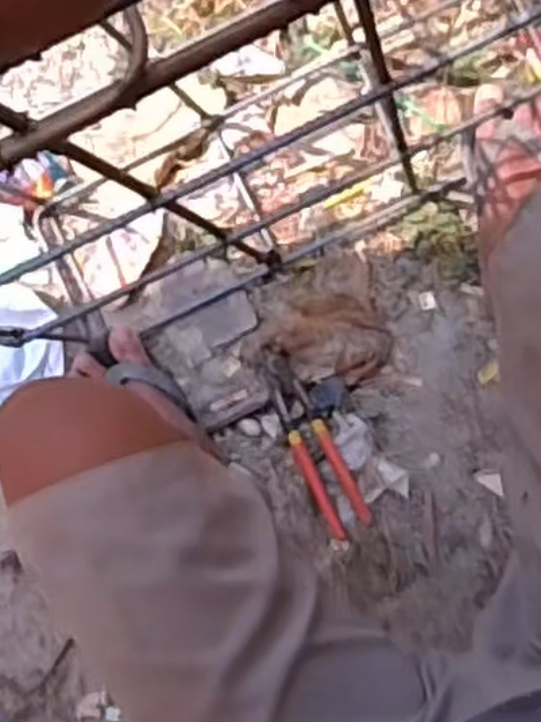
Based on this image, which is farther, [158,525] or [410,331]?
[410,331]

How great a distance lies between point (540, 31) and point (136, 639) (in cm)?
80.4

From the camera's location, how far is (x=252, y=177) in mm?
1064

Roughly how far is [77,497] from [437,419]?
1.876 feet

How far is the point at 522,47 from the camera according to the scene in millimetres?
1040

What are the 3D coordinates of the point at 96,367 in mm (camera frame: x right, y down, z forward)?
(-185, 8, 1019)

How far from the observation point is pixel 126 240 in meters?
1.058

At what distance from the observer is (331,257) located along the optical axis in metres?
1.042

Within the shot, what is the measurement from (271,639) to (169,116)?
2.215 ft

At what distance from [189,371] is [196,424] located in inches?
2.49

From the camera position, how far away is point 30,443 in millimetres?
575

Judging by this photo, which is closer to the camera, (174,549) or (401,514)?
(174,549)

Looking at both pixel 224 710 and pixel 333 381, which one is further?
pixel 333 381

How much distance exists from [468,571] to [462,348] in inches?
9.28

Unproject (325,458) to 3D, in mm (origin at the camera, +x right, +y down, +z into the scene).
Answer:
(59, 103, 1005)

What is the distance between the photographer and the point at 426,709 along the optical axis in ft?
1.938

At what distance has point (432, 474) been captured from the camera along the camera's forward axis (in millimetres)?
1011

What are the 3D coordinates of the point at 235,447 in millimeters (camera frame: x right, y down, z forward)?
(-38, 95, 1039)

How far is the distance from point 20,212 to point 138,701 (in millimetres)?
672

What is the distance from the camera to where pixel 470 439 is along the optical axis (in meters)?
1.011

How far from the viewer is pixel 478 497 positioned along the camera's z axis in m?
0.997
